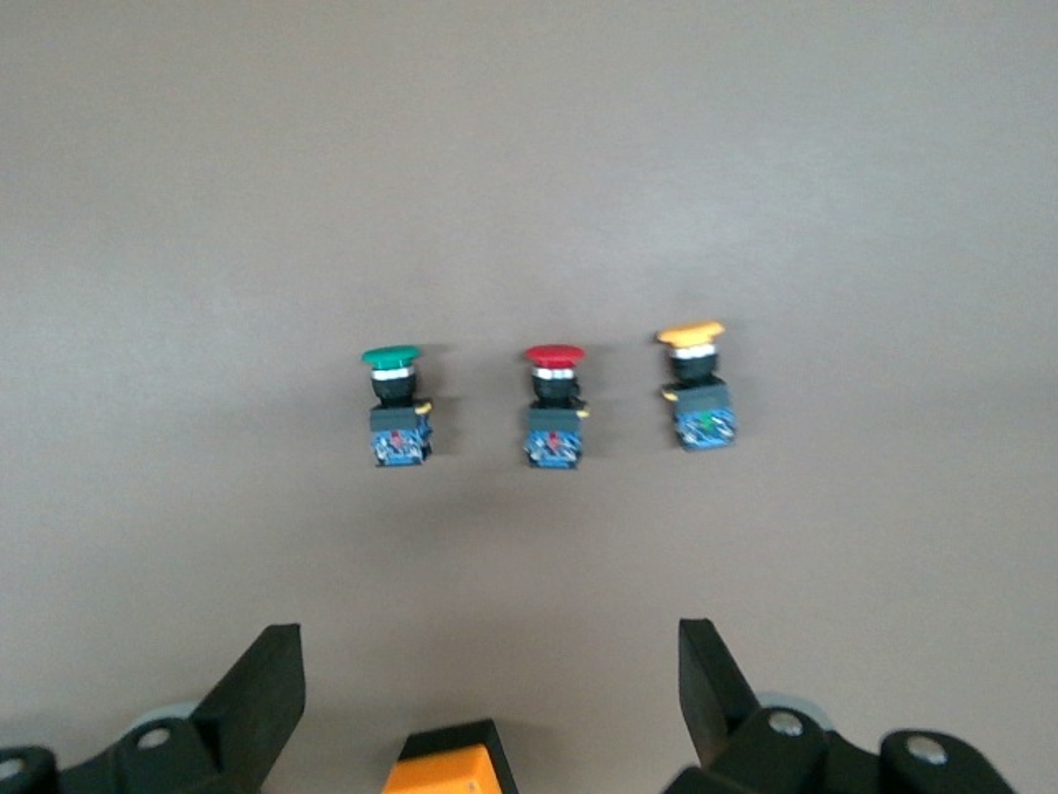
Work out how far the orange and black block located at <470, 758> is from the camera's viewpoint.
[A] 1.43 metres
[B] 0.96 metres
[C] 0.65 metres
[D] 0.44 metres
D

